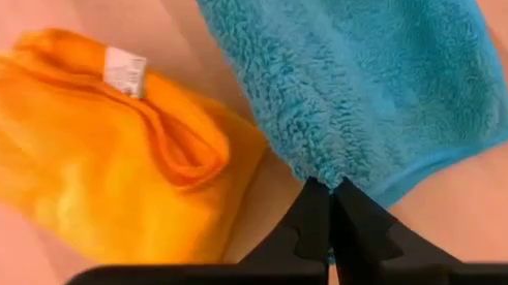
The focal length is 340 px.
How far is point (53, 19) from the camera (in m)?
0.207
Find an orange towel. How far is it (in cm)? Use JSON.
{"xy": [124, 169], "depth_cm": 17.1}
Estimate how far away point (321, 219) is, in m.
0.074
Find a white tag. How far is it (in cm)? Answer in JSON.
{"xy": [124, 63], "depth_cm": 16.7}
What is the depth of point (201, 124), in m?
0.161
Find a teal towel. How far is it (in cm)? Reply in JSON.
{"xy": [348, 27], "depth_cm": 16.5}
